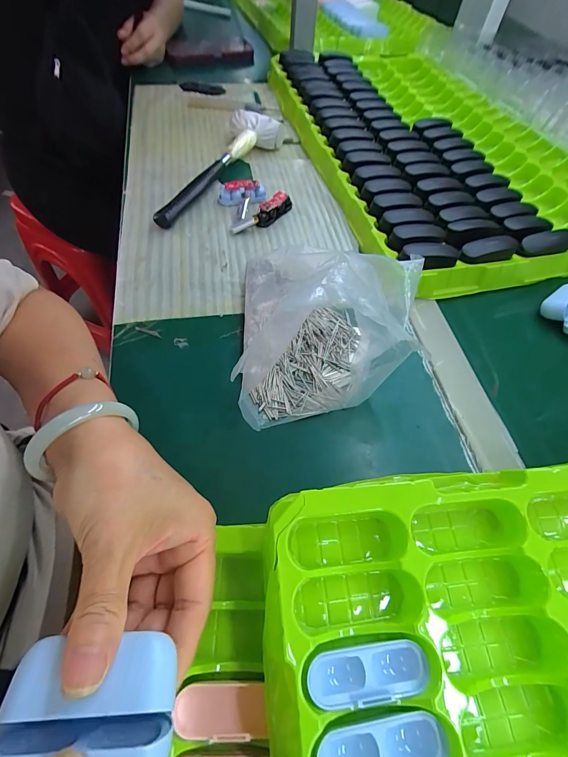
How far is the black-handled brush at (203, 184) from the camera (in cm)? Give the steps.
Edges: (157, 225), (255, 132)
True size across the view ≈ 17.7 cm
Size in pixels = √((255 - 157)² + (225 - 132)²) = 135 px
Focal length ≈ 350 px
Distance from the camera = focal length · true size / size in pixels = 350 · 17.7 / 135 = 45.9 cm
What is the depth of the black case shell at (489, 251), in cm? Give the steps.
Edges: (460, 254), (518, 246)
True size across the view ≈ 6.5 cm
Size in pixels = √((518 - 460)² + (254 - 246)²) = 59 px
Distance from the camera = focal length · true size / size in pixels = 350 · 6.5 / 59 = 38.6 cm
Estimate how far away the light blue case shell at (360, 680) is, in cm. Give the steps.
Edges: (306, 686), (428, 665)
True size across the view ≈ 6.6 cm
Size in pixels = √((428 - 306)² + (686 - 665)²) = 124 px
Distance from the camera = focal length · true size / size in pixels = 350 · 6.6 / 124 = 18.6 cm
